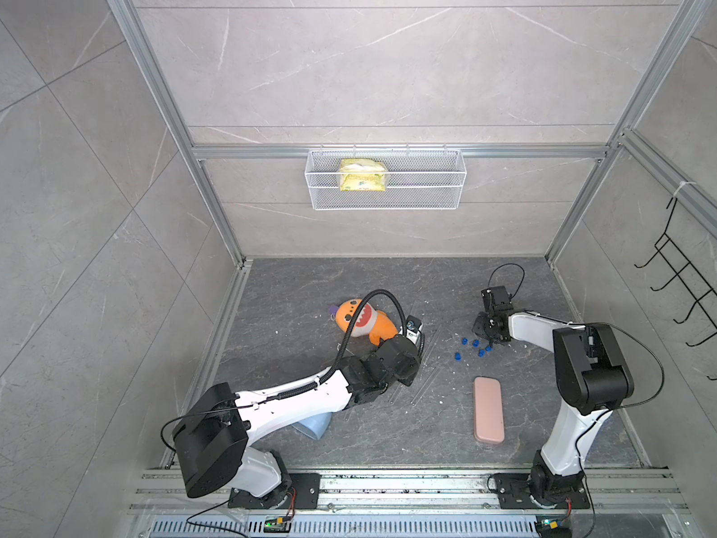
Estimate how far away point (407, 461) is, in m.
0.799
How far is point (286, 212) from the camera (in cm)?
111.3
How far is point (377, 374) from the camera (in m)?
0.608
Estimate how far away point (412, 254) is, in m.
1.270
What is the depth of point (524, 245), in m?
1.239
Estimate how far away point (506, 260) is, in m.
1.237
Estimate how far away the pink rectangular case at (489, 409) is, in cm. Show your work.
Opposite edges: (489, 377), (489, 441)
True size ≈ 16.5 cm
Size in the image = 441 - 377 = 64 px
Focal length ≈ 330 px
Depth = focal length × true size / size in the image = 330 × 16.5 / 64 = 85.1 cm
